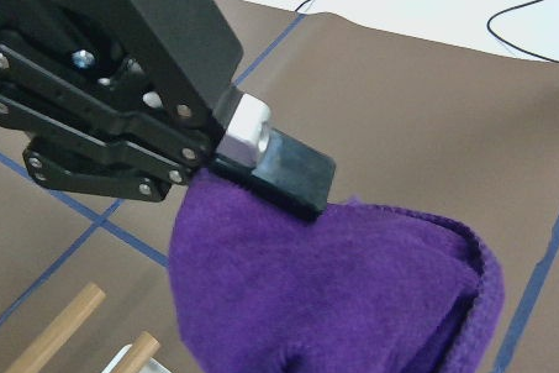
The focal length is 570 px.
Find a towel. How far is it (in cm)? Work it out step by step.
Position in the image: (348, 303)
Endpoints: (170, 282), (489, 342)
Span in pixels = √((489 - 170)² + (342 - 282)²) = 325 px
Actual span ≈ 9.0 cm
Depth = focal length · actual span / span in pixels = 570 · 9.0 / 325 = 15.8 cm
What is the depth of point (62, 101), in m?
0.178
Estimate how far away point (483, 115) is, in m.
0.595
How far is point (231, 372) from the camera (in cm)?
15.4
